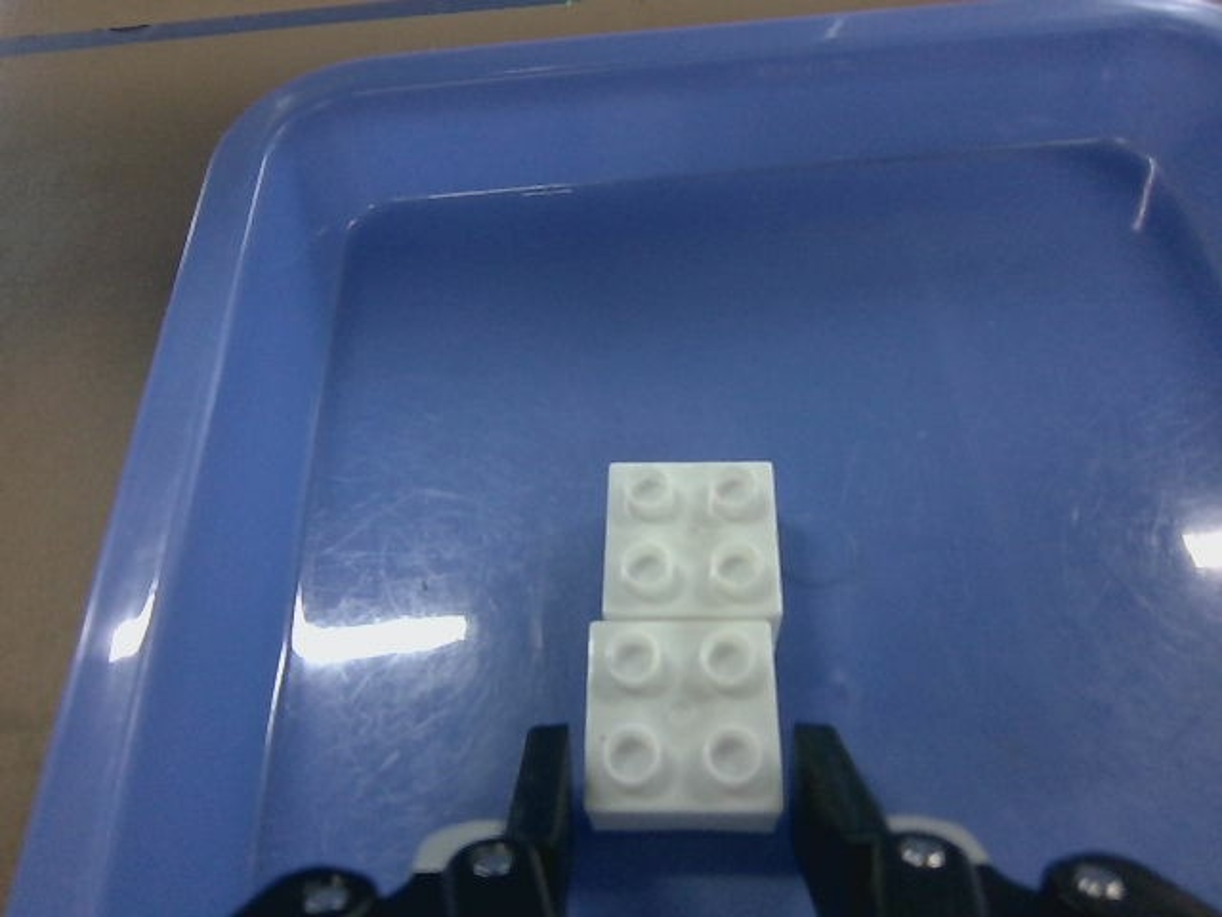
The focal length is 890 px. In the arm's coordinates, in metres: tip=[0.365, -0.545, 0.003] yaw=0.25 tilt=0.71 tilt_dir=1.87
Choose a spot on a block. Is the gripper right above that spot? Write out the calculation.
Block: pixel (680, 692)
Where the gripper would land: (680, 778)
Offset right in the picture ~ 0.001 m
Offset up in the picture ~ 0.009 m
Picture right, in the arm's axes = (cos(yaw), sin(yaw)) = (cos(0.25), sin(0.25)) = (0.969, 0.247)
Picture up, in the arm's axes = (-sin(yaw), cos(yaw)) = (-0.247, 0.969)
Move = offset right * picture right + offset up * picture up = 0.001 * (0.969, 0.247) + 0.009 * (-0.247, 0.969) = (-0.001, 0.009) m
Goal = tip + move = (0.365, -0.545) + (-0.001, 0.009) = (0.364, -0.536) m
Distance to move = sqrt((-0.001)**2 + 0.009**2) = 0.009 m
Lined up (within 0.02 m)? 0.009 < 0.02, so yes
